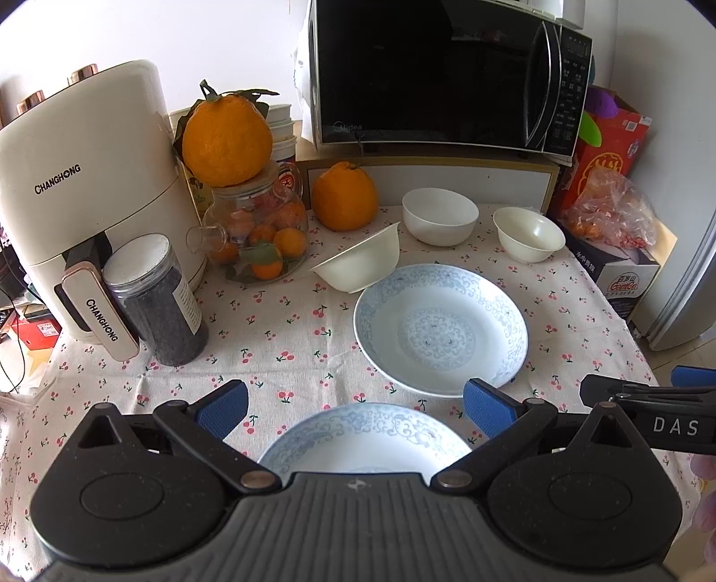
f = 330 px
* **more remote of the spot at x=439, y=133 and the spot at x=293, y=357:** spot at x=439, y=133
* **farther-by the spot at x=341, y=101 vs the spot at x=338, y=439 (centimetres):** 13.4
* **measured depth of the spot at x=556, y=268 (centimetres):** 42.5
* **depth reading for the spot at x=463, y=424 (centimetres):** 26.9
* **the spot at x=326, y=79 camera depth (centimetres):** 36.1
